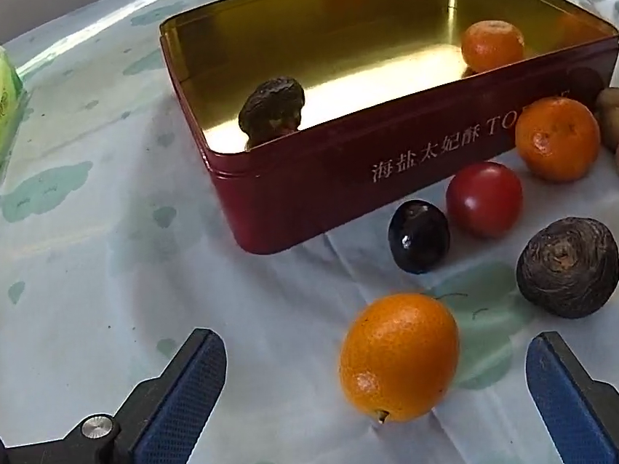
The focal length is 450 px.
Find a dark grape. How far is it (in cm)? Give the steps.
Pixel: (419, 236)
Edges: (419, 199), (419, 274)
Size in pixels = 274 - 199 = 75 px
True size ≈ 2.8 cm
Distance from the camera = focal length · true size / size in pixels = 450 · 2.8 / 75 = 16.8 cm
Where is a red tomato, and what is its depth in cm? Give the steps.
Pixel: (483, 200)
Edges: (451, 179), (519, 217)
Size in pixels = √((519 - 451)² + (217 - 179)²) = 78 px
True size ≈ 3.1 cm
Distance from the camera = focal length · true size / size in pixels = 450 · 3.1 / 78 = 17.9 cm
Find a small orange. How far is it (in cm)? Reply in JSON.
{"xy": [399, 356], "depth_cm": 11.8}
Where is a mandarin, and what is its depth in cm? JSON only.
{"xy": [491, 46], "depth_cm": 25.0}
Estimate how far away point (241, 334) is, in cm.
15.4
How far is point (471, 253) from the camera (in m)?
0.18
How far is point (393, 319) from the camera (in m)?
0.13
